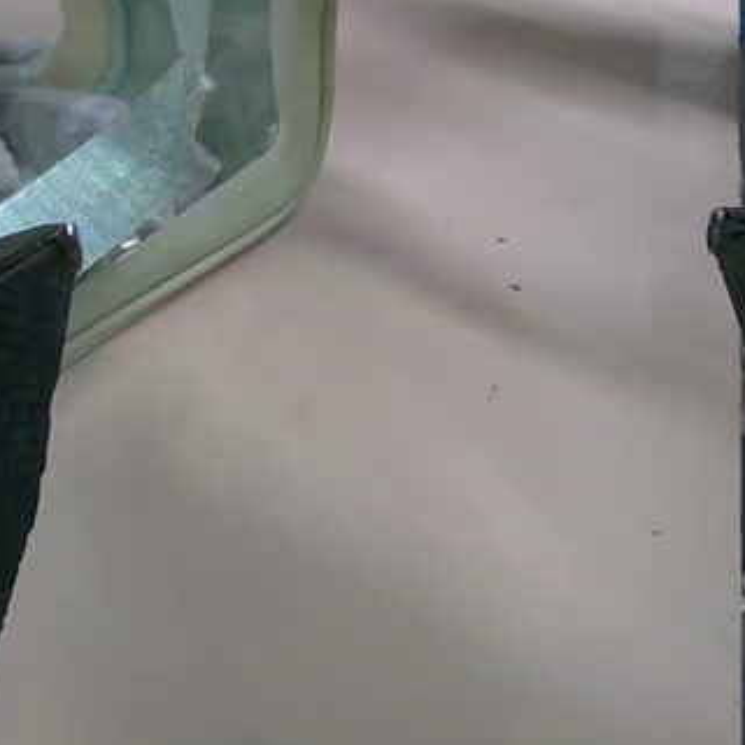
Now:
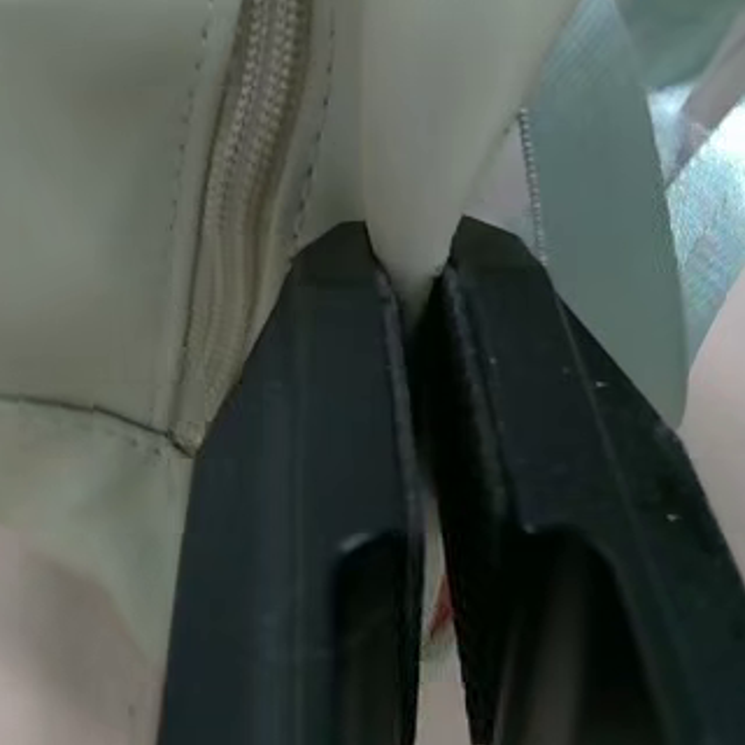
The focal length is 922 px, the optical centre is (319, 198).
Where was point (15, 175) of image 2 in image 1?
out of view
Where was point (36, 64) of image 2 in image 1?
out of view
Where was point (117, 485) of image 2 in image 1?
out of view
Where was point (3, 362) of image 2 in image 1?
out of view
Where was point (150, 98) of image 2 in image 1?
out of view
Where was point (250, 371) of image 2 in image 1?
on the gripper
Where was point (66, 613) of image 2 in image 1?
out of view
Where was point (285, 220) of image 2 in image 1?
out of view
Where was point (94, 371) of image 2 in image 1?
out of view
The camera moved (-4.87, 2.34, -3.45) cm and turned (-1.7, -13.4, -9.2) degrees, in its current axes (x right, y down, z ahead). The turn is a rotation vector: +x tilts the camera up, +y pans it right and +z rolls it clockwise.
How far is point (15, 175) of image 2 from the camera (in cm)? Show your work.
In image 1: out of view, so can't triangulate
Estimated depth ≈ 11.4 cm
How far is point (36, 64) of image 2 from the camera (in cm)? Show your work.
In image 1: out of view, so can't triangulate
Estimated depth ≈ 10.6 cm
